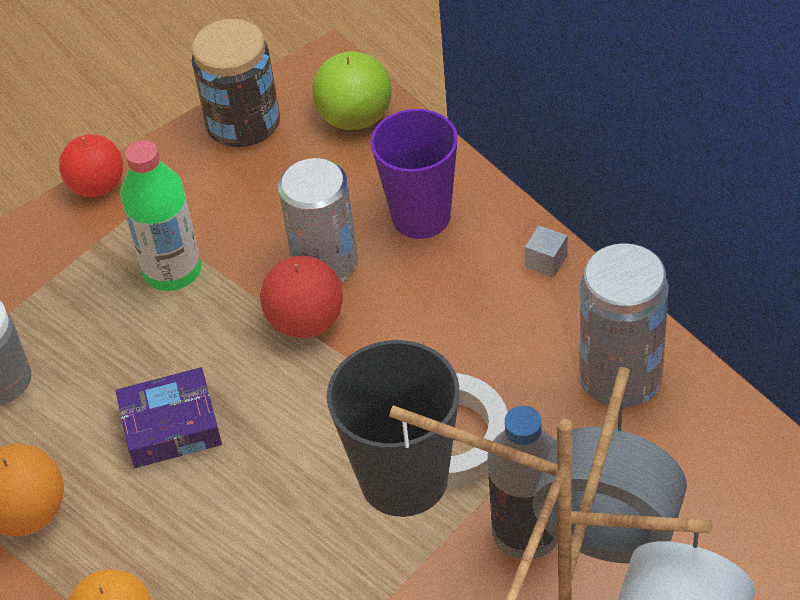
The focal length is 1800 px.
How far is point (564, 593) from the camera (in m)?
1.218
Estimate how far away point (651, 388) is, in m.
1.641
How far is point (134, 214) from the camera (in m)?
1.704
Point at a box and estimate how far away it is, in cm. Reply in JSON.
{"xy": [168, 417], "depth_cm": 164.8}
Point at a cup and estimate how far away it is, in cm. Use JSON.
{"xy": [367, 412], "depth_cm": 124.0}
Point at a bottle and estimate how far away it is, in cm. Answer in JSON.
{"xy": [518, 484], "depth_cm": 147.2}
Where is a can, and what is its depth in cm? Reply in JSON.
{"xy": [319, 214], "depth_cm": 168.8}
